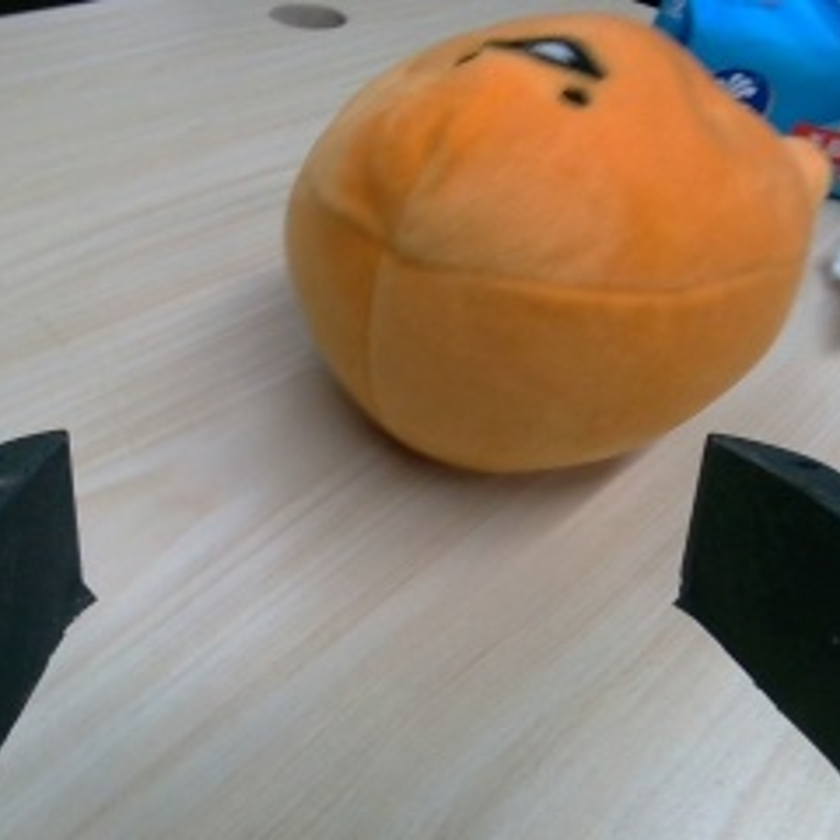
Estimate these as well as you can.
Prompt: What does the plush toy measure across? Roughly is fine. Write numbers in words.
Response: eleven centimetres

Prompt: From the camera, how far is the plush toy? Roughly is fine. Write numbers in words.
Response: fourteen centimetres

